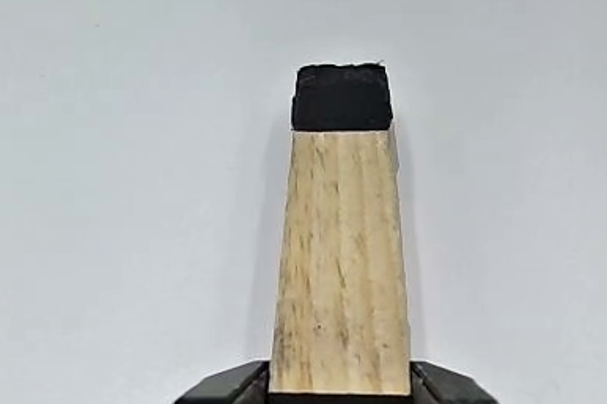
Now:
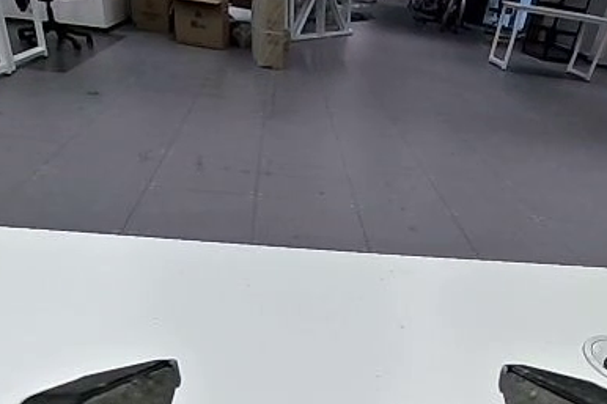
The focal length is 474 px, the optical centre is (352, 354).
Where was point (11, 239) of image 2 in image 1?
out of view
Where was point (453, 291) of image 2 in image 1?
out of view
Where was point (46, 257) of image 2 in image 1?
out of view
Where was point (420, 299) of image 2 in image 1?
out of view
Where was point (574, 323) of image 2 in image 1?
out of view
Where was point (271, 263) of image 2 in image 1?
out of view
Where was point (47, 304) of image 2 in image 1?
out of view
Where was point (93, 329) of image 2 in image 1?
out of view
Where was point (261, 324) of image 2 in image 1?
out of view
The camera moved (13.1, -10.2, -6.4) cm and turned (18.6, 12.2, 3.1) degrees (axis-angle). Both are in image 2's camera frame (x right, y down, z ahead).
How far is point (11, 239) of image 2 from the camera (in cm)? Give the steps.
Match in image 1: out of view, so can't triangulate
Depth ≈ 35.6 cm
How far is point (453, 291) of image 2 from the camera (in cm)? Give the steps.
Match in image 1: out of view, so can't triangulate
Depth ≈ 38.9 cm
